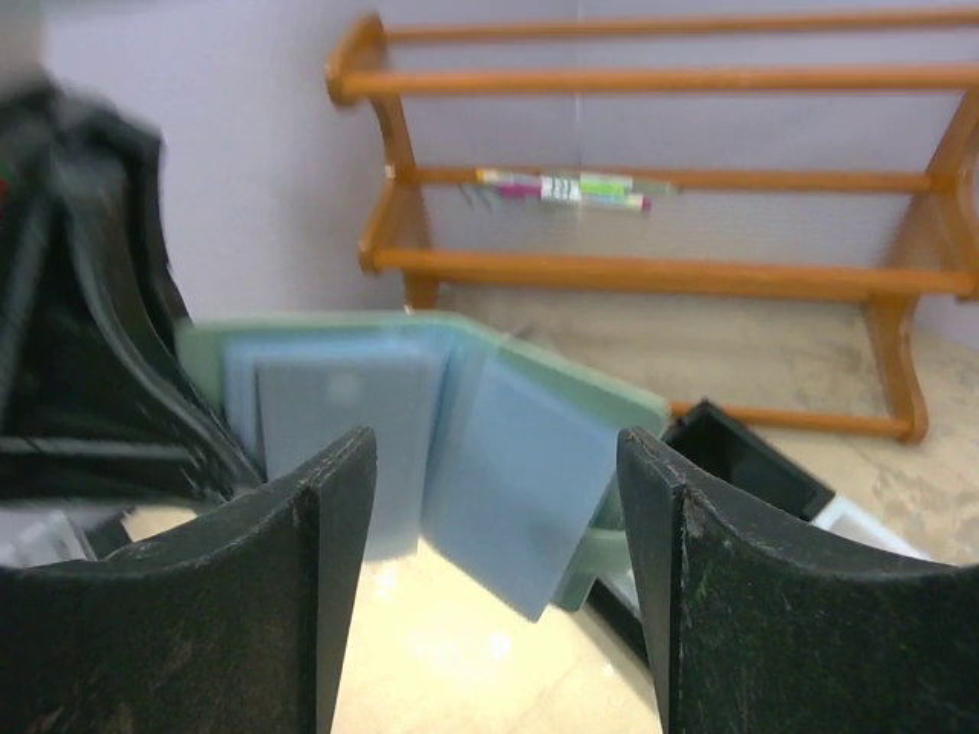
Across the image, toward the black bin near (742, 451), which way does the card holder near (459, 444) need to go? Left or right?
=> Right
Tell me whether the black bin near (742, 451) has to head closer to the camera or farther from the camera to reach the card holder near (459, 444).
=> Closer
